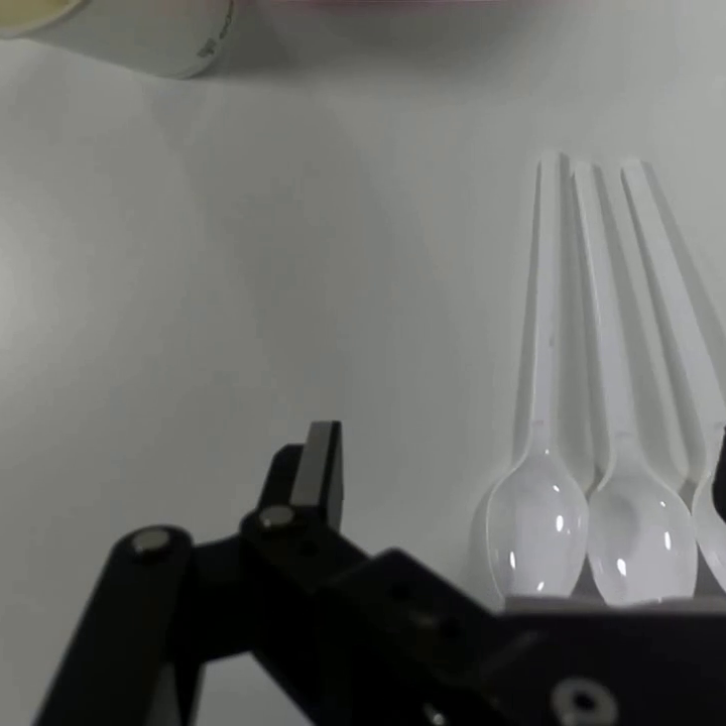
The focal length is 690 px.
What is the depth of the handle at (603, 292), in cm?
24.4
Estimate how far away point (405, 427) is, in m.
0.266
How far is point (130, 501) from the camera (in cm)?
29.3
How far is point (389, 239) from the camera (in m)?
0.258
